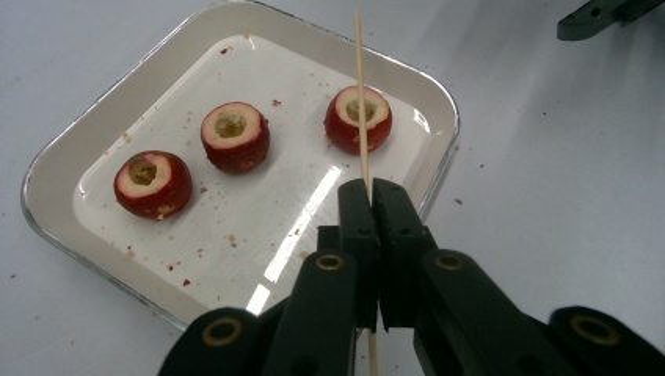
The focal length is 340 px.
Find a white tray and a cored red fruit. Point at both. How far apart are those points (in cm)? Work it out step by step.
White tray: pixel (199, 262), depth ≈ 14.1 cm
Cored red fruit: pixel (152, 177), depth ≈ 14.3 cm
Difference across the image ≈ 4.1 cm
Depth difference = 14.3 − 14.1 = 0.2 cm
Distance = √(difference across the image² + depth difference²) = √(4.1² + 0.2²) = 4.1 cm
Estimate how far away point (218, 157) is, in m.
0.143
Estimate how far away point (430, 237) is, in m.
0.076
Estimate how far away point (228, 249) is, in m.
0.143
